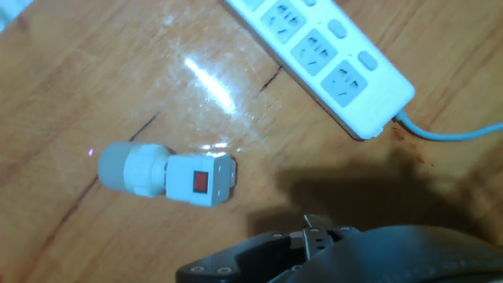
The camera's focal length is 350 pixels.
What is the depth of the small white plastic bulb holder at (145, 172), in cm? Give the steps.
Actual size ≈ 12.8 cm
Edges: (98, 165), (235, 182)
Apparent size = √((235 − 98)² + (182 − 165)²) = 138 px
Distance from the camera = focal length × actual size / apparent size = 350 × 12.8 / 138 = 32.5 cm
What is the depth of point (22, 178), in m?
0.37
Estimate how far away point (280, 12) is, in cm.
33.8
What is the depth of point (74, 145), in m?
0.37
